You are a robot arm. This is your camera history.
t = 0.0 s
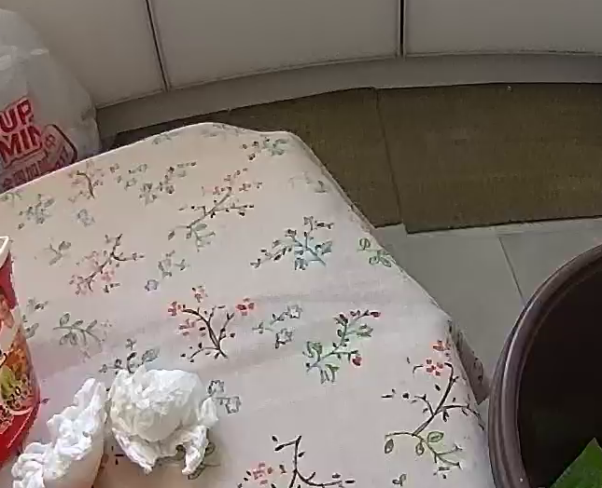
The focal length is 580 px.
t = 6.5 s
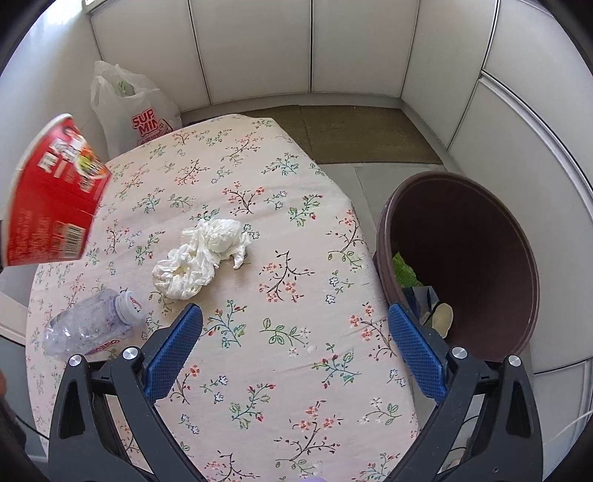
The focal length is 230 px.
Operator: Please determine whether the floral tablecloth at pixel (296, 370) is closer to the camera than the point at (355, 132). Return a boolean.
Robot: True
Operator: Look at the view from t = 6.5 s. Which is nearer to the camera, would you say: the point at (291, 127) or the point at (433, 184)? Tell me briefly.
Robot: Closer: the point at (433, 184)
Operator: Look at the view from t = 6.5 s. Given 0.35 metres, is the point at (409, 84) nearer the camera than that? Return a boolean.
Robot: False
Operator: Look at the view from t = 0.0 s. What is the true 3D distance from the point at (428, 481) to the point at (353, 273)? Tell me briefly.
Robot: 0.140 metres
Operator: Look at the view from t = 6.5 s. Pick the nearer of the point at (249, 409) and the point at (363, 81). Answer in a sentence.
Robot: The closer one is the point at (249, 409).
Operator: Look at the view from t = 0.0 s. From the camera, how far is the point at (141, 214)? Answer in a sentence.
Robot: Its depth is about 0.428 metres.
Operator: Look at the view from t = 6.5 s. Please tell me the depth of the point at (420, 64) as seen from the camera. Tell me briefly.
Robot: Approximately 0.578 metres.
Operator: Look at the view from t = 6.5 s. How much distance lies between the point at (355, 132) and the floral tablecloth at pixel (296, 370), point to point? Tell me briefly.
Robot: Estimated: 0.825 metres.
